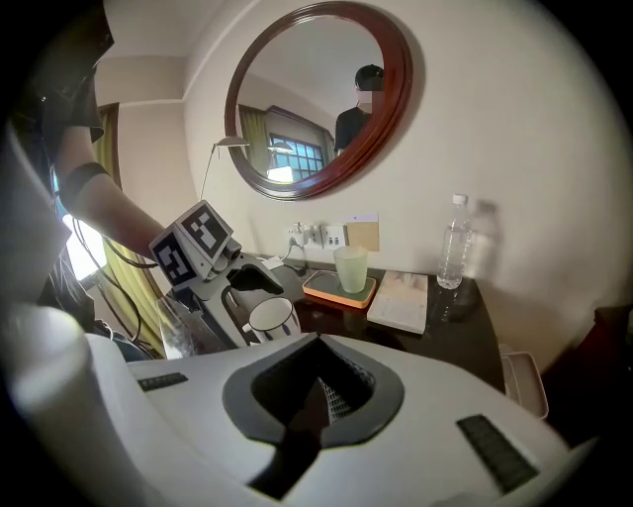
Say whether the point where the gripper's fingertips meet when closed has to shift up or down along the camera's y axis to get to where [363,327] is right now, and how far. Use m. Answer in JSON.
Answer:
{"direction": "down", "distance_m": 0.087}

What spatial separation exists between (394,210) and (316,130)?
330mm

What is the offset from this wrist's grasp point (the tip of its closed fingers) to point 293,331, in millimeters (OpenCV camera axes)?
(-35, 65, 113)

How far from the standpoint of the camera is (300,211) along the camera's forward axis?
0.541 metres

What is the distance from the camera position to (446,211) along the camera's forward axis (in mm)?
296

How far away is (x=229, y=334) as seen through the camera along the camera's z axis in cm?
14.9

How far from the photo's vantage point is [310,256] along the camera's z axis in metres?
0.611

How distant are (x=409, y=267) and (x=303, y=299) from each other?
32.7cm

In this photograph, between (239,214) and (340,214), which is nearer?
(340,214)

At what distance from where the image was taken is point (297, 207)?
54.1 centimetres

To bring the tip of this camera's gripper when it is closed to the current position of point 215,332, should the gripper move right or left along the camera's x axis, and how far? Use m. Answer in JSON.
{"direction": "left", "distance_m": 0.119}

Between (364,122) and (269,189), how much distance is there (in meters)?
0.404

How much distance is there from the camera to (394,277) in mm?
370

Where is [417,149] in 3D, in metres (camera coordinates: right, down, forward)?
(0.235, -0.257, 0.272)

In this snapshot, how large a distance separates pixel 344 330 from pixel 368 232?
29.0cm

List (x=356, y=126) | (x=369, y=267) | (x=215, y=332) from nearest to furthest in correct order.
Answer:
(x=215, y=332), (x=356, y=126), (x=369, y=267)

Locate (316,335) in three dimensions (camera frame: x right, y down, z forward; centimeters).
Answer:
(-0.3, 5.8, 10.3)

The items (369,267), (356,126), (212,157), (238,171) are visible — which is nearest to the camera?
(356,126)

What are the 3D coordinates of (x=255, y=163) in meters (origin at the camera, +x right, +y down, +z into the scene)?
(-0.276, -0.400, 0.553)

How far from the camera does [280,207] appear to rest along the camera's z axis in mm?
586

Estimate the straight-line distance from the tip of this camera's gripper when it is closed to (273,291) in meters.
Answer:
0.181

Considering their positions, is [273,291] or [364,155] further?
[364,155]

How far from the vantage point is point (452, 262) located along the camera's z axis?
0.281m

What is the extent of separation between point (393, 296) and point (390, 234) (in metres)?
0.184

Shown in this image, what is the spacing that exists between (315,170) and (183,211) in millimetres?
1248

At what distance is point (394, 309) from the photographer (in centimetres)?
27.9

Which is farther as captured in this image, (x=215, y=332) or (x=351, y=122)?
(x=351, y=122)
